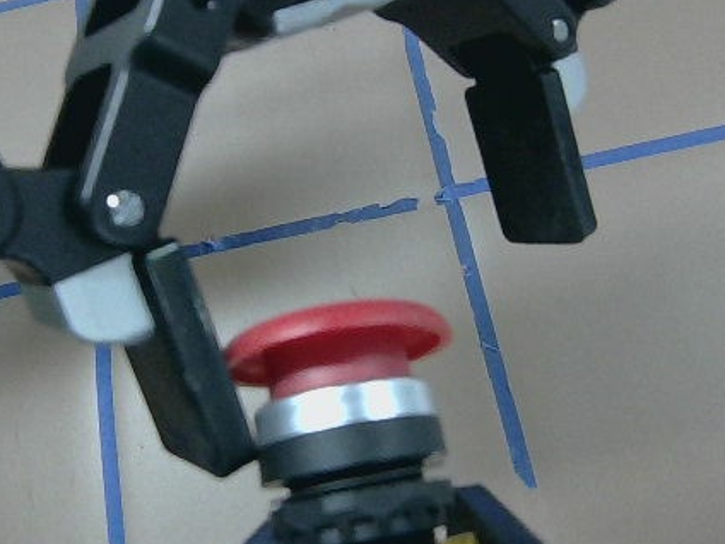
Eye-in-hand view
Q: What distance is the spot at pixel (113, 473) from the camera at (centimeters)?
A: 47.8 centimeters
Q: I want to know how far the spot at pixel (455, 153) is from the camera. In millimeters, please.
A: 522 millimeters
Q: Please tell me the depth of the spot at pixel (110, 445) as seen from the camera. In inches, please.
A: 19.0 inches
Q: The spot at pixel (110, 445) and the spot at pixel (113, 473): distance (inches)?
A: 0.7 inches
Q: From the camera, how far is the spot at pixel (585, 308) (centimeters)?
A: 47.9 centimeters
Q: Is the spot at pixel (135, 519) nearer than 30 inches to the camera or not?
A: yes
